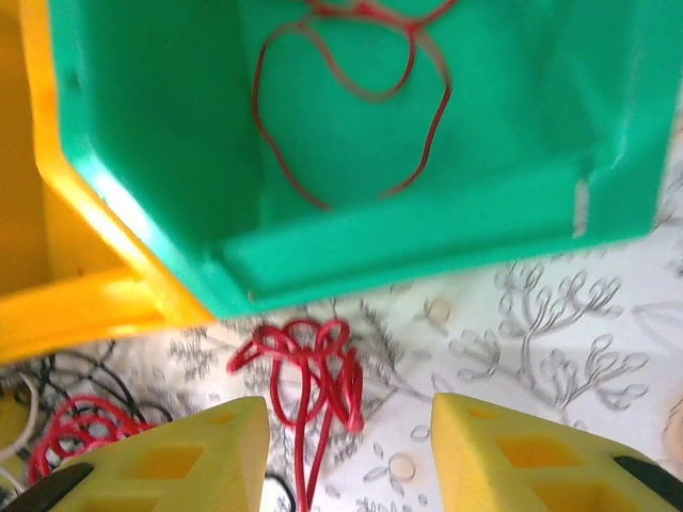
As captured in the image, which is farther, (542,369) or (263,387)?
(263,387)

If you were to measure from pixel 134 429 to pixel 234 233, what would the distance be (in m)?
0.098

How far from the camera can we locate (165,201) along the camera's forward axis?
4.05 inches

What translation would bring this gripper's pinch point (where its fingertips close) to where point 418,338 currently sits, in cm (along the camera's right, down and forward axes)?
(2.4, -0.7, 4.8)

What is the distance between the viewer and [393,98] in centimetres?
14.5

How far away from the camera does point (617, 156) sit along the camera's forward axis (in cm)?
8.2

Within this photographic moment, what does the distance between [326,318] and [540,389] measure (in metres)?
0.074

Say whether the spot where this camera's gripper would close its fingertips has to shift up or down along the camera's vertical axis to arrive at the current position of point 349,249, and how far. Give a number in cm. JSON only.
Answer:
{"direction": "up", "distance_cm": 3.7}

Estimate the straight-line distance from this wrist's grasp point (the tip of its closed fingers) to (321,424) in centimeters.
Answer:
6.4

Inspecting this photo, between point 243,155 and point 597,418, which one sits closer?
point 597,418

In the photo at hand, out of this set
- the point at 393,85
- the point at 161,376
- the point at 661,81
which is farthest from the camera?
the point at 161,376

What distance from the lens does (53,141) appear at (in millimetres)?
93

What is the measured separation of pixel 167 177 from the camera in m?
0.105

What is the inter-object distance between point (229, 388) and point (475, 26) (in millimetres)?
159

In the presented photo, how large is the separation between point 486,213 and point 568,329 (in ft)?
0.181

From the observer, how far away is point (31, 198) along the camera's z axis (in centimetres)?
19.4

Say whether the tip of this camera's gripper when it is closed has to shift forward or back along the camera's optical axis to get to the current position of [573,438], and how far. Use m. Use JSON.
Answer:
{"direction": "back", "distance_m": 0.025}

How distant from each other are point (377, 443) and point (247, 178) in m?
0.103

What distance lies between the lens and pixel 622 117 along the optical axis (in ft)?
0.251

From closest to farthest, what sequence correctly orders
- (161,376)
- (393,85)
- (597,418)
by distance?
(597,418), (393,85), (161,376)

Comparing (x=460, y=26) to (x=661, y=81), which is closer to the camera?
(x=661, y=81)

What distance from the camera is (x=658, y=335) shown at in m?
0.119

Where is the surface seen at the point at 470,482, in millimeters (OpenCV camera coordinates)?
(21, 37, 68)

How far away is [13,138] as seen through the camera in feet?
0.629

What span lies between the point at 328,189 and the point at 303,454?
0.317 feet

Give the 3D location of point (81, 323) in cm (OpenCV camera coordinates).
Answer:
(-9.2, 2.4, 14.4)

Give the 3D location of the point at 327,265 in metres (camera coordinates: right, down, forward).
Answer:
(-0.005, 0.003, 0.113)
